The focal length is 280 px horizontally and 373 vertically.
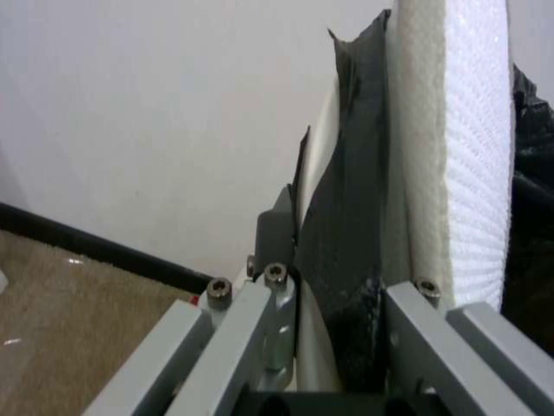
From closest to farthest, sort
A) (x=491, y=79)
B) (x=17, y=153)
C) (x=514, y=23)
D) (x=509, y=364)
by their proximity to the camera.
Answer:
(x=509, y=364)
(x=491, y=79)
(x=514, y=23)
(x=17, y=153)

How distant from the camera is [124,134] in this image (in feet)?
1.651

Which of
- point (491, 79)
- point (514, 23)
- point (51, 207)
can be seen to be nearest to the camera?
point (491, 79)

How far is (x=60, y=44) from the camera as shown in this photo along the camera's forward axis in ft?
1.410

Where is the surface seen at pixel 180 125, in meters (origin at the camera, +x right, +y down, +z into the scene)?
(-0.168, -0.108, 0.497)

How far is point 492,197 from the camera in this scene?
0.416 ft

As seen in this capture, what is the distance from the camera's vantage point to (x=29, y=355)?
50.0 centimetres

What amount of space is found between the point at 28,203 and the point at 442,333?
0.745m

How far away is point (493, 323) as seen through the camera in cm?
7.5

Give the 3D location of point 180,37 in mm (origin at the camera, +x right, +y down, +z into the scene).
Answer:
(-146, -193, 429)

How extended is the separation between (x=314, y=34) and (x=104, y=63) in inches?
12.98

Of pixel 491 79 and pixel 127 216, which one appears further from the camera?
pixel 127 216

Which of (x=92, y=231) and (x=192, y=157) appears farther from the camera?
(x=92, y=231)

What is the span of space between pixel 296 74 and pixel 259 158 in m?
0.134

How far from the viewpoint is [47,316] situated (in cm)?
54.3

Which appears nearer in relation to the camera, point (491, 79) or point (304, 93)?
point (491, 79)

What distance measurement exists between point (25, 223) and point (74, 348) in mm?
234

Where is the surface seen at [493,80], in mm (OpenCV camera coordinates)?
(91, -40, 118)

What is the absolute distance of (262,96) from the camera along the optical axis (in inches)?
18.74

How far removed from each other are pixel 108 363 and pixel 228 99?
44.1cm

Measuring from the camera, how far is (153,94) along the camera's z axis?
47.1cm

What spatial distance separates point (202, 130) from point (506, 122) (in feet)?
1.464

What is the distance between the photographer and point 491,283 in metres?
0.131
